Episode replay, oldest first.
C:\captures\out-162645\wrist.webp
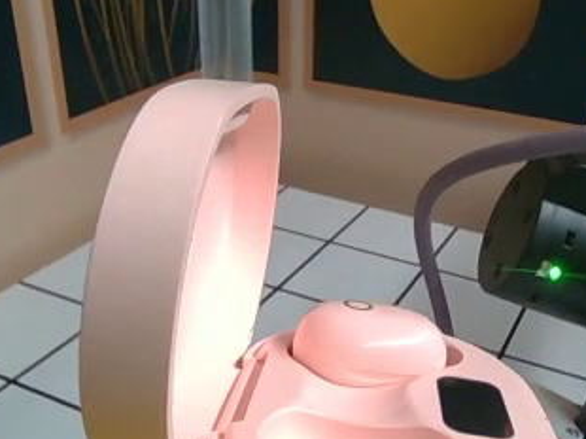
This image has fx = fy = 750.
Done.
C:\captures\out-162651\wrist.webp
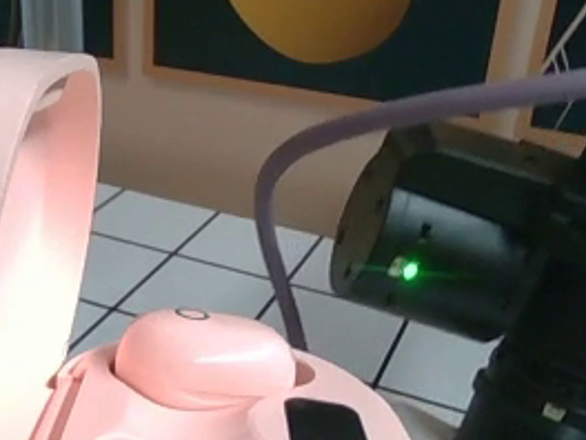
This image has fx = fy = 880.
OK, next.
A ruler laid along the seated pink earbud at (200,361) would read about 0.020 metres.
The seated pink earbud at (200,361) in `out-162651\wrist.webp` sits 0.095 metres from the camera.
